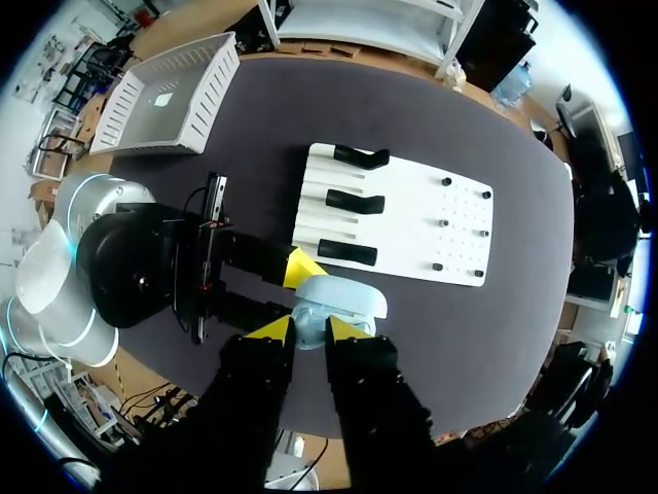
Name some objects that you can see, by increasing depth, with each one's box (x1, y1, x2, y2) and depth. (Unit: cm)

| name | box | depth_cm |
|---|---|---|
| black plastic handle | [326, 189, 386, 215] | 25.2 |
| black plastic handle | [318, 239, 377, 266] | 25.2 |
| black plastic handle | [333, 145, 391, 171] | 25.5 |
| white pegboard | [293, 144, 495, 286] | 26.7 |

